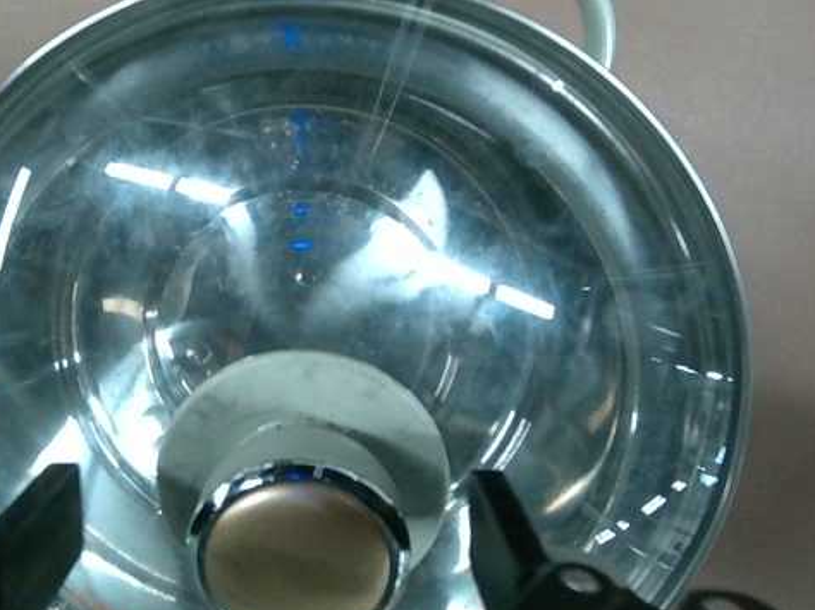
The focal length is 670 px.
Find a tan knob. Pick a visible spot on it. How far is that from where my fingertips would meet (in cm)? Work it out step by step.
Where the fingertips would meet: at (276, 504), depth ~ 16.4 cm
Tan knob: at (293, 564), depth ~ 12.9 cm
Forward = object depth - fingertip depth = 12.9 - 16.4 = -3.5 cm
Right of the fingertips ~ 0.5 cm
Down from the fingertips ~ -0.2 cm
Total distance = sqrt(forward**2 + right**2 + down**2) = sqrt((-3.5)**2 + 0.5**2 + (-0.2)**2) = 3.5 cm
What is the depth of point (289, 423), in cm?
14.1
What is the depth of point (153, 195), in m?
0.185
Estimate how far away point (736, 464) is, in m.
0.176
